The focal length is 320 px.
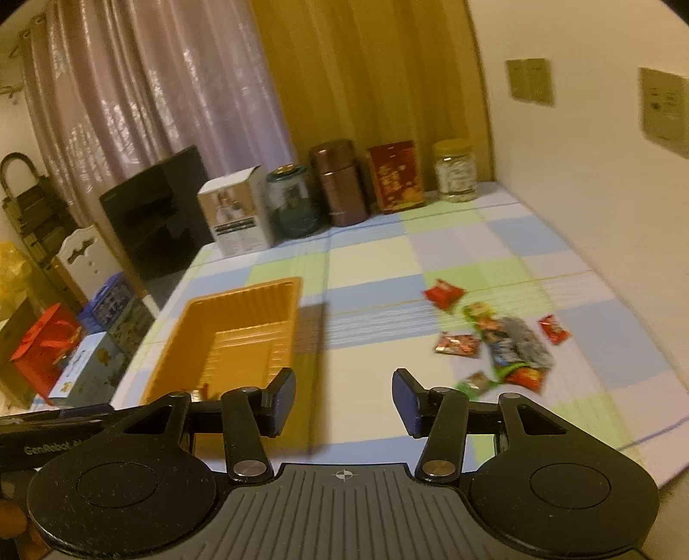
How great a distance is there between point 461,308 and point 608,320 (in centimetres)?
22.9

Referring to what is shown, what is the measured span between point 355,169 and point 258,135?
1.061 m

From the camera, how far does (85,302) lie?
1142mm

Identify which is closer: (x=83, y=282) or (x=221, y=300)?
(x=221, y=300)

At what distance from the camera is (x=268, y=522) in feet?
0.140

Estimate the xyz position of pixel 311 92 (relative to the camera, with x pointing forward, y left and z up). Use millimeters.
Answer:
(655, 73, 491)

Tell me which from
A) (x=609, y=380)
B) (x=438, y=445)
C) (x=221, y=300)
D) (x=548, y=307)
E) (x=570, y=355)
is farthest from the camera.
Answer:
(x=221, y=300)

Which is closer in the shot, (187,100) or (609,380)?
(609,380)

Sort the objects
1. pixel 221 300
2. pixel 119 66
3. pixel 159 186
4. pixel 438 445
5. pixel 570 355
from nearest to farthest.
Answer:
pixel 438 445 → pixel 570 355 → pixel 221 300 → pixel 159 186 → pixel 119 66

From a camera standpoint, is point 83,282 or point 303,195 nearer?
point 303,195

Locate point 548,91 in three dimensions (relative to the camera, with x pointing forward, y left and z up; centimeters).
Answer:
(38.9, -36.0, 36.1)

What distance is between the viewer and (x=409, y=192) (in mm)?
716

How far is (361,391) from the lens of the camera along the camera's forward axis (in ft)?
1.244

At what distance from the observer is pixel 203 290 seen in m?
0.683

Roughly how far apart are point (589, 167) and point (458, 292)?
307 mm

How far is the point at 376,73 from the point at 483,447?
0.770m

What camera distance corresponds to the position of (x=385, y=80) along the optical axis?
25.06 inches

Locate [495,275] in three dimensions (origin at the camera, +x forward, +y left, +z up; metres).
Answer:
(0.480, -0.247, 0.037)

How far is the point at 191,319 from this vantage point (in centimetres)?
50.2

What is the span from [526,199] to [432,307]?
41.2 cm

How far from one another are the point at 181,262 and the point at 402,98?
86.3 cm

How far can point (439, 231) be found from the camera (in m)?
0.635

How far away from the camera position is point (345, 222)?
2.467 feet
